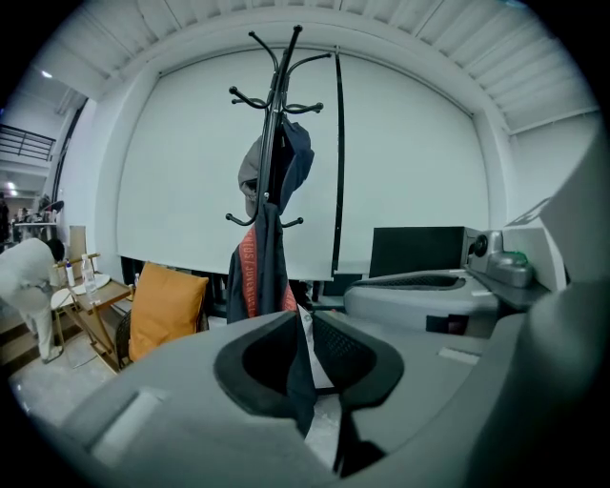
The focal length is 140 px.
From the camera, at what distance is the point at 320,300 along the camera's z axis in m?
1.225

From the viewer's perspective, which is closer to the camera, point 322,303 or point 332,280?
point 332,280

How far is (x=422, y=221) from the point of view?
2.584ft

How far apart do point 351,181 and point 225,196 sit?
2.271ft

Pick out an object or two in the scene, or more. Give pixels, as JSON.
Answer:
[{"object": "garment", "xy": [257, 272]}]

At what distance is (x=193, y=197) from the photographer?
690 millimetres

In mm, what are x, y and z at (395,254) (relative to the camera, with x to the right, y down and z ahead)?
(317, 45, 463)

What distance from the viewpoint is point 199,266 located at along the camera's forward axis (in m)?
0.720

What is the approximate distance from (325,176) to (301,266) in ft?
1.643

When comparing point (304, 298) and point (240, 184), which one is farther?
point (304, 298)

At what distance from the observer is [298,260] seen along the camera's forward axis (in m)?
0.762

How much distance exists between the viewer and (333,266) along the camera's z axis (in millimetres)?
772

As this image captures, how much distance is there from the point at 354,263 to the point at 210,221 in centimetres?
83.5

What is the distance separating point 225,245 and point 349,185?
75.1 cm

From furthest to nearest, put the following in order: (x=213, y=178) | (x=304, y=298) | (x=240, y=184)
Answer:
(x=304, y=298)
(x=213, y=178)
(x=240, y=184)

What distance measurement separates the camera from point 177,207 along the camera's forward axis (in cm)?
68.5

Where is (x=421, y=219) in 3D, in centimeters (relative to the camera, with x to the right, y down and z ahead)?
(75.7, -14.8, 78.6)

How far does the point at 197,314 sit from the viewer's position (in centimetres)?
47.3
